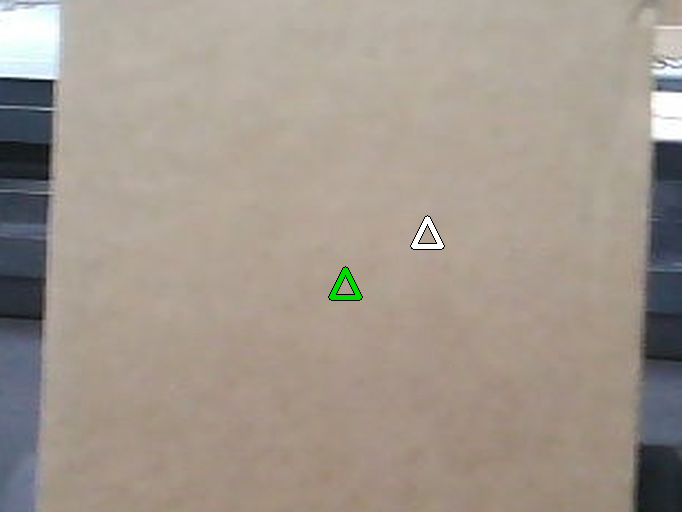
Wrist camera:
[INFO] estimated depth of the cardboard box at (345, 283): 9 cm
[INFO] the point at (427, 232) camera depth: 9 cm
